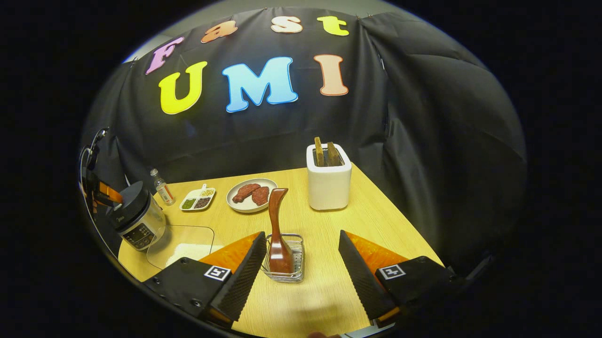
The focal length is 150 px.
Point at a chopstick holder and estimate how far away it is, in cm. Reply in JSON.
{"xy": [284, 272], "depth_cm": 20.7}
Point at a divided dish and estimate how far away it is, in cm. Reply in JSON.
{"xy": [198, 199], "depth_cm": 51.0}
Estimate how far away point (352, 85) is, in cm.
68.0
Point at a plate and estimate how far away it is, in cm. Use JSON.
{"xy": [251, 195], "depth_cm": 54.5}
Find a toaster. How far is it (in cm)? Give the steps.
Pixel: (328, 180)
Edge pixels: (308, 177), (350, 176)
Span in the image = √((350 − 308)² + (177 − 176)²) = 42 px
Real span ≈ 11.3 cm
Distance from the camera = focal length × real span / span in the image = 150 × 11.3 / 42 = 40.4 cm
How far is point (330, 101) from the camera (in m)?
0.698
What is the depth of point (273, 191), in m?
0.278
